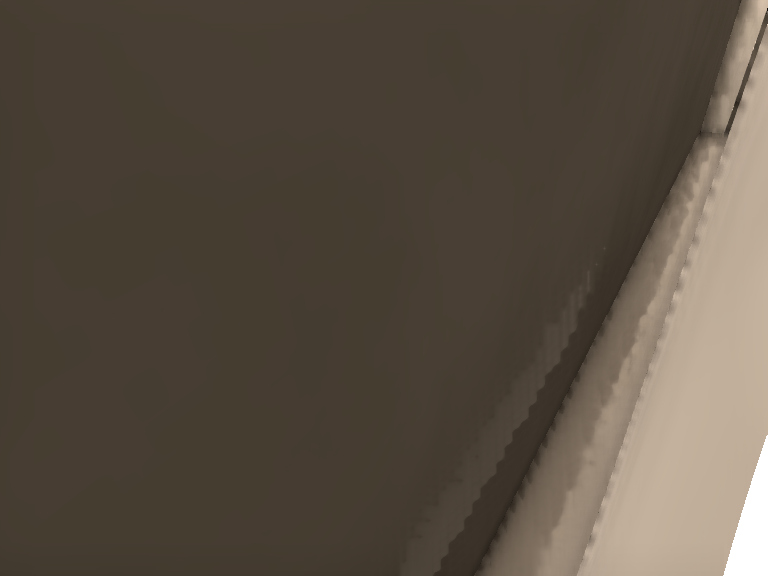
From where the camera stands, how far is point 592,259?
2.348 ft

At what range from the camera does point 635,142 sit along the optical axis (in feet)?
2.40

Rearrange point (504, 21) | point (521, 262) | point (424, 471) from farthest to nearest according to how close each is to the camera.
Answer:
point (521, 262), point (424, 471), point (504, 21)

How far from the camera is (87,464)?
125 millimetres

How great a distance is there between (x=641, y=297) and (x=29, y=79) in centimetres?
131.8

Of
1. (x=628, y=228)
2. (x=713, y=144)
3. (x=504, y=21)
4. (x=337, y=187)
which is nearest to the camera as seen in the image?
(x=337, y=187)

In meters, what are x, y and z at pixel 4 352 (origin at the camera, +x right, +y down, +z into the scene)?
(-0.084, 0.014, 0.101)

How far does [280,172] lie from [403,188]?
7.7cm

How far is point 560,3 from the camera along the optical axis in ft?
1.01

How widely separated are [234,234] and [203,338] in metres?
0.03

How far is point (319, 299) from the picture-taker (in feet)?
0.61

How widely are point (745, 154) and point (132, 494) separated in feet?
0.59

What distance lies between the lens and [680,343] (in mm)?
83

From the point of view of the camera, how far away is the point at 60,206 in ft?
0.34

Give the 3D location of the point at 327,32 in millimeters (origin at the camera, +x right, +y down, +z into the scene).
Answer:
(-19, -84, 150)

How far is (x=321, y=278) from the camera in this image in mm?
184

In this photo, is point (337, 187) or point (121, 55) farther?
point (337, 187)

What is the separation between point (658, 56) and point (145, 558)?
838 mm

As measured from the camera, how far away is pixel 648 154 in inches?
35.67

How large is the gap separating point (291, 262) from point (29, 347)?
0.08 meters

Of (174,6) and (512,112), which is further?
(512,112)

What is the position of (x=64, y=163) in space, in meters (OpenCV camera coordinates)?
(-0.070, -0.027, 0.100)

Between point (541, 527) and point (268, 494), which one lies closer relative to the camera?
point (268, 494)
